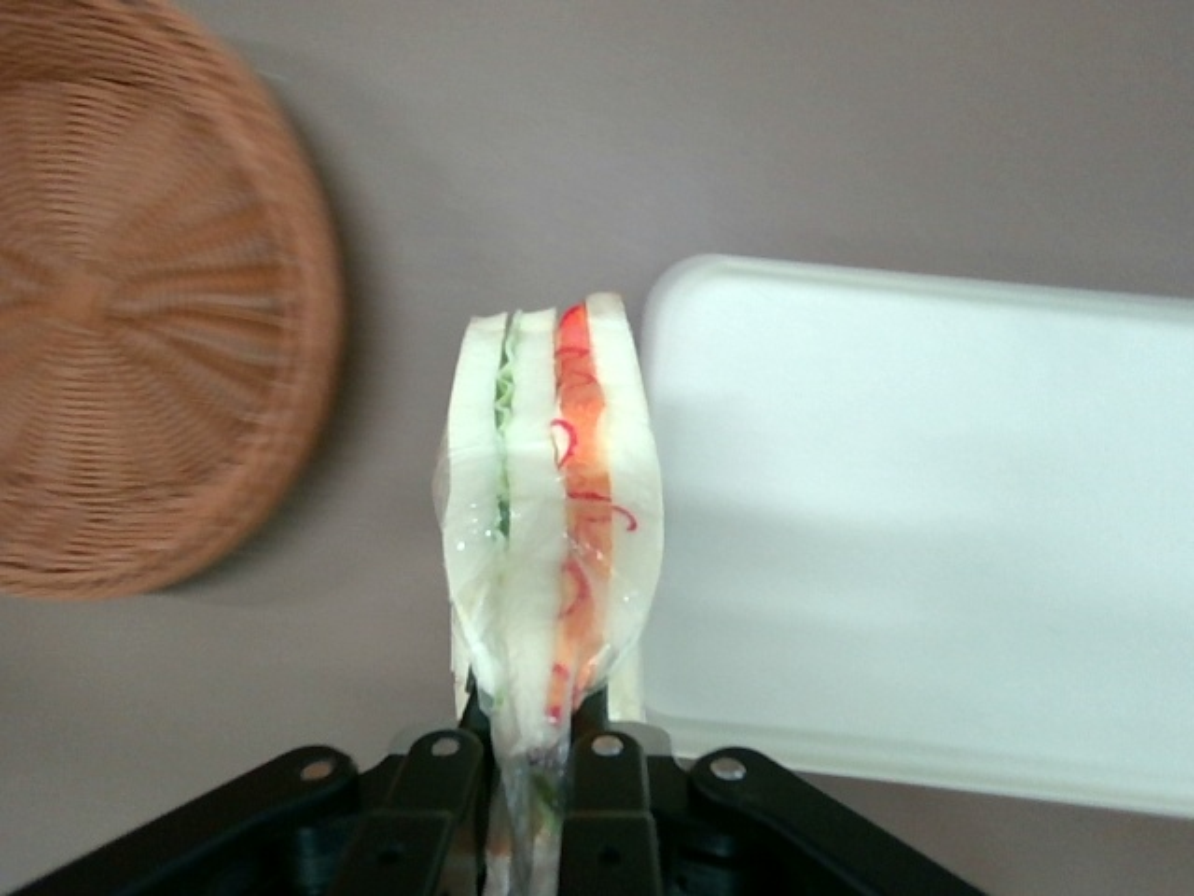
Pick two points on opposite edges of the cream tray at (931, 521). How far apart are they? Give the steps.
Physical size ≈ 27.3 cm
Edges: (897, 781), (946, 278)
Size in the image = √((946 − 897)² + (781 − 278)²) = 505 px
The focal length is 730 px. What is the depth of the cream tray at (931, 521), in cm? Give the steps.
Distance from the camera = focal length × physical size / size in the image = 730 × 27.3 / 505 = 39.5 cm
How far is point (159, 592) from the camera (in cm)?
40.9
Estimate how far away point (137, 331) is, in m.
0.370
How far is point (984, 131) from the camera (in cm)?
35.2
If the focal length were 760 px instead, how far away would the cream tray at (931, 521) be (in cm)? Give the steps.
Distance from the camera = focal length × physical size / size in the image = 760 × 27.3 / 505 = 41.1 cm
